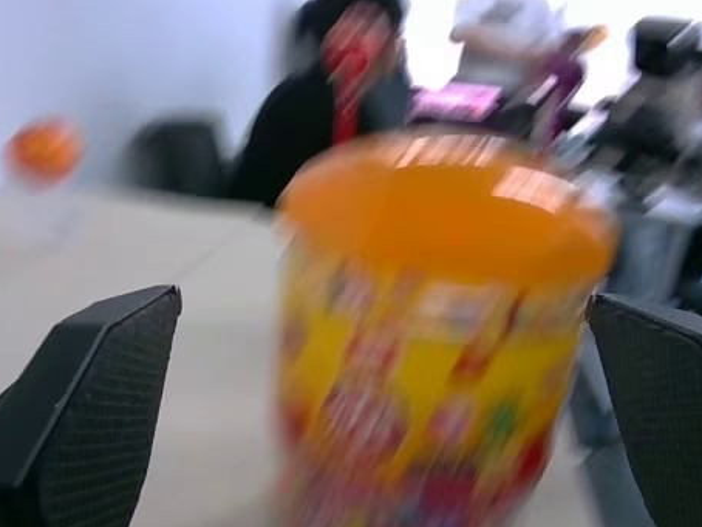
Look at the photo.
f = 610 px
the depth at the spot at (x=121, y=376)? I need it in meters.
Answer:
0.076
The spot at (x=167, y=346) and the spot at (x=93, y=340): which of them is farther from the lens?
Answer:
spot at (x=167, y=346)
Depth to the spot at (x=64, y=357), please. I need it in meters.
Answer:
0.069
Please verify whether the lens is less than 0.2 metres from the spot at (x=657, y=467).
Answer:
yep
Which one's nearer, the spot at (x=138, y=479) or the spot at (x=514, y=436)?
Answer:
spot at (x=138, y=479)
Q: distance between the spot at (x=514, y=436) and the spot at (x=138, y=479)? I need it in meters.
Answer:
0.175
Tell me how far it is between the spot at (x=657, y=467) and the spot at (x=167, y=346). I need it in meters.
Answer:
0.073
Estimate the real-world distance between the spot at (x=121, y=376) and the spot at (x=93, y=340). I need it in meters.
Answer:
0.007
